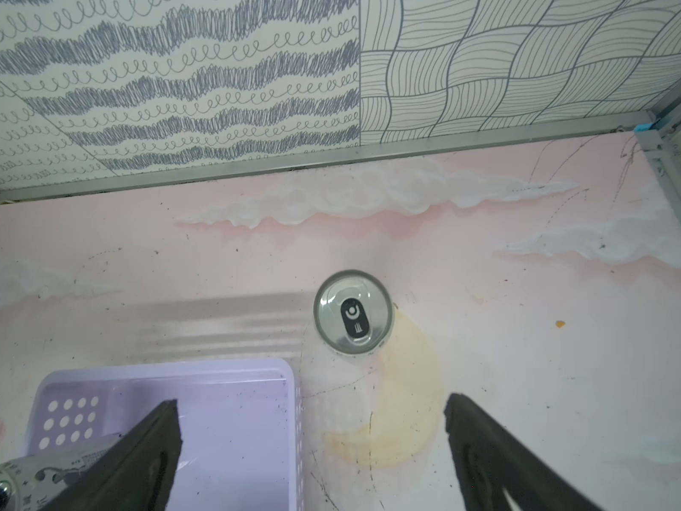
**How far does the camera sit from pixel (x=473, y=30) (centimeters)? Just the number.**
30.1

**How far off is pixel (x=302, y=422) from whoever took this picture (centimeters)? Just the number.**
30.4

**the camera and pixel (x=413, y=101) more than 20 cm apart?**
yep

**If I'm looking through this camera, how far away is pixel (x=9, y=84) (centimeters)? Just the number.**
29.3

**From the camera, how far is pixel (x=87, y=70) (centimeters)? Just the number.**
28.9

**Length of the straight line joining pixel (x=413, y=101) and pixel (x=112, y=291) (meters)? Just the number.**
0.468

